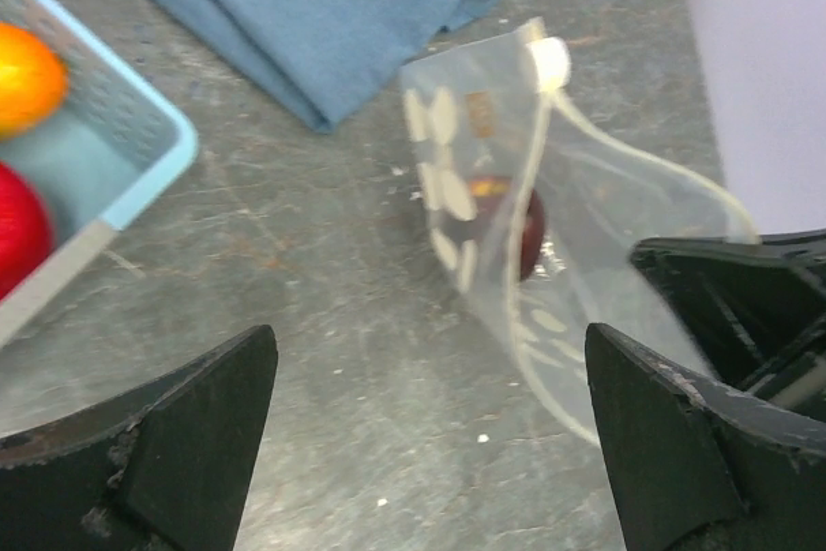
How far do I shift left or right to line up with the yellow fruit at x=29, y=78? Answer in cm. 18.6 centimeters to the left.
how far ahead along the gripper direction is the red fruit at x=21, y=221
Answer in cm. 8.6 centimeters.
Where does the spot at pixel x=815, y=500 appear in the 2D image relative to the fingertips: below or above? Below.
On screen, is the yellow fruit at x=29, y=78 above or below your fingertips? Above.
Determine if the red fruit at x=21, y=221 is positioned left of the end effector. Yes.
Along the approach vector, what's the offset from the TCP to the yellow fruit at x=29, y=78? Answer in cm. 14.6 centimeters.
